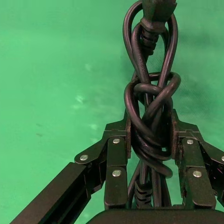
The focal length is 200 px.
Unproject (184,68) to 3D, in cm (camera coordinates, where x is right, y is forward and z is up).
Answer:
(6.8, 18.3, 4.0)

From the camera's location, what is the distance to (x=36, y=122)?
0.714ft

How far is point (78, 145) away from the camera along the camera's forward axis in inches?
8.28

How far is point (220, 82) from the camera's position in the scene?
17.7 centimetres

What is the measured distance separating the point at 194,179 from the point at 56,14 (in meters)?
0.193

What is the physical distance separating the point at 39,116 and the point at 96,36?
0.098 meters

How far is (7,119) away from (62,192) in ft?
0.531

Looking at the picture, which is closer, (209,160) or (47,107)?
(209,160)

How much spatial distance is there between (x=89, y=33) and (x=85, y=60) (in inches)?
1.03

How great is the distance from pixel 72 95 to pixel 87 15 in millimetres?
77

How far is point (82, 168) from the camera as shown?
10.4cm

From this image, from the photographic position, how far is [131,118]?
0.460ft

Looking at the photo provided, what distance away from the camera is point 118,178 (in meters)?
0.092

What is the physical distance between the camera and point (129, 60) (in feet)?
0.631

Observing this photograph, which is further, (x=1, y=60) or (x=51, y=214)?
(x=1, y=60)

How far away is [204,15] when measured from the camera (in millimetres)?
175

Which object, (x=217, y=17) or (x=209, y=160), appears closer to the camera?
(x=209, y=160)

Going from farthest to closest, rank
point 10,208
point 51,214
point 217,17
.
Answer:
1. point 10,208
2. point 217,17
3. point 51,214

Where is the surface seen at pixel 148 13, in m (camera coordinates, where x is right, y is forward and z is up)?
(0.023, 0.125, 0.061)

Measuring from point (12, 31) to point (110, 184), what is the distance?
0.636 ft

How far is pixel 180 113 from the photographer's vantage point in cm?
18.7

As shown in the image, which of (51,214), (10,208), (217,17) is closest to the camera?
(51,214)

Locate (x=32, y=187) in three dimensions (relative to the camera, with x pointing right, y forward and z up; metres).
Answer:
(-0.083, 0.226, -0.081)
